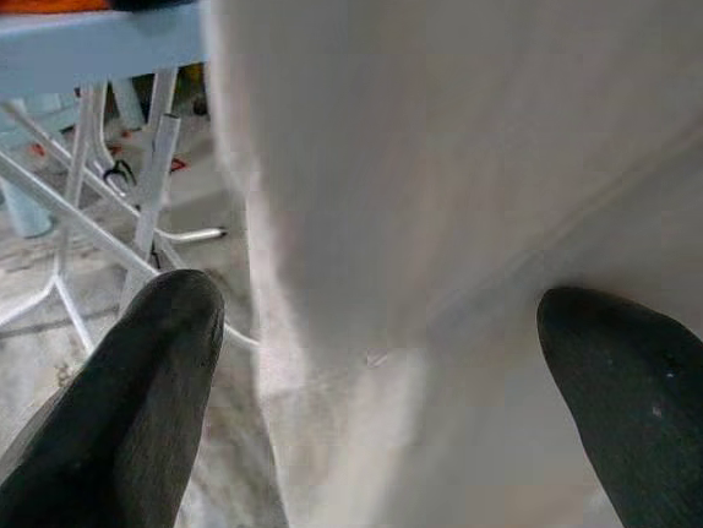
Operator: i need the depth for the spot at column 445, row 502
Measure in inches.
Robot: 4.9 inches
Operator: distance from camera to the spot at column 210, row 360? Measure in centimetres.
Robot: 9.7 centimetres
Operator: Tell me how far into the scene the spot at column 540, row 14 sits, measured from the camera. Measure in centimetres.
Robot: 7.2 centimetres
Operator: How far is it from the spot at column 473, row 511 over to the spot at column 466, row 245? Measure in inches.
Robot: 2.9 inches
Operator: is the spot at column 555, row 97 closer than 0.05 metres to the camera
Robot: No
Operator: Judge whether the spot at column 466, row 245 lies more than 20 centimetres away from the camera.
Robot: No
